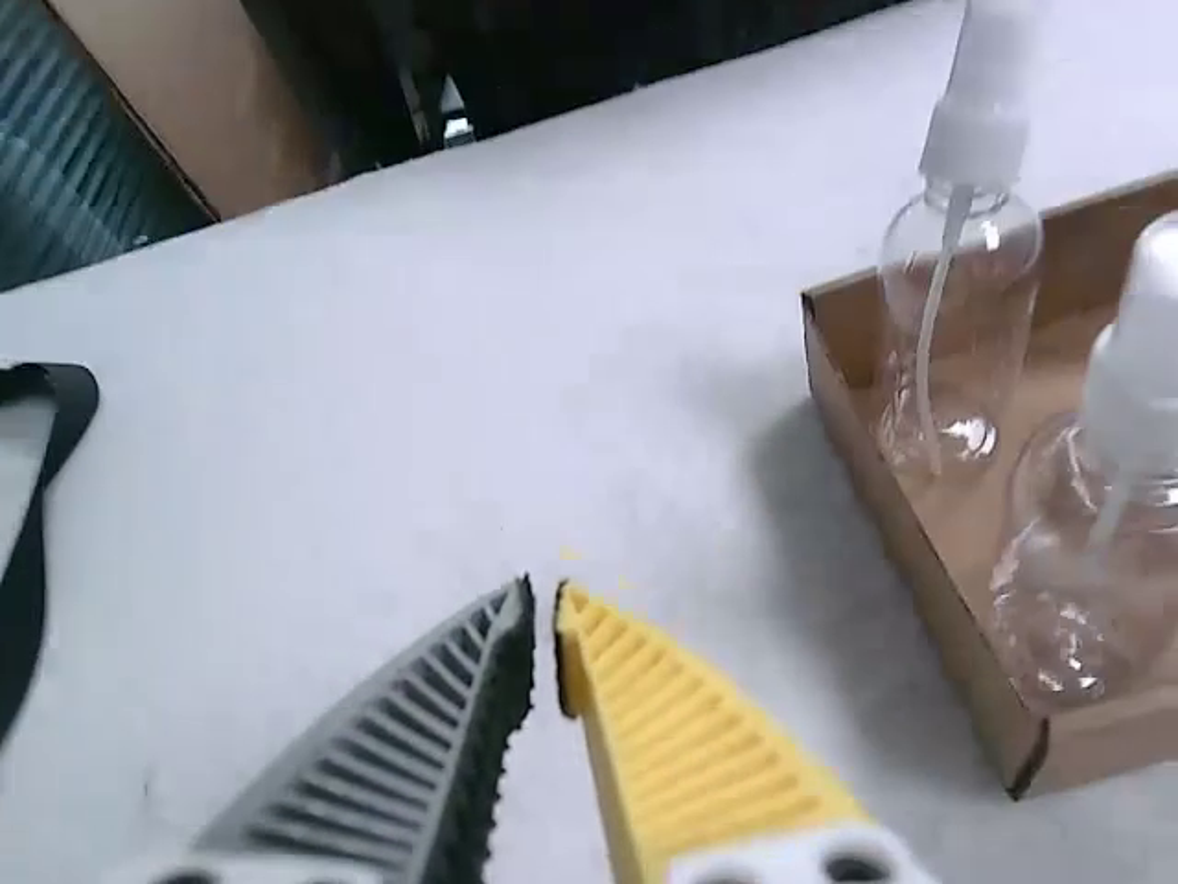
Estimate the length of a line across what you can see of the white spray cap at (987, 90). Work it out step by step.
Real size ≈ 1.7 cm
Edge pixels: (949, 82), (1024, 99)
Size in pixels = √((1024 − 949)² + (99 − 82)²) = 77 px
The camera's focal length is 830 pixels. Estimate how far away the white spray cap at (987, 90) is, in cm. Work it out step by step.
Distance from the camera = focal length × real size / size in pixels = 830 × 1.7 / 77 = 18.3 cm
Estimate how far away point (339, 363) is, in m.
0.389
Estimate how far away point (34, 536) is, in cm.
35.8
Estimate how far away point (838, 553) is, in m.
0.267
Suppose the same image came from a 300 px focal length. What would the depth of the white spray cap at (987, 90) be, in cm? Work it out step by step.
Distance from the camera = focal length × real size / size in pixels = 300 × 1.7 / 77 = 6.6 cm
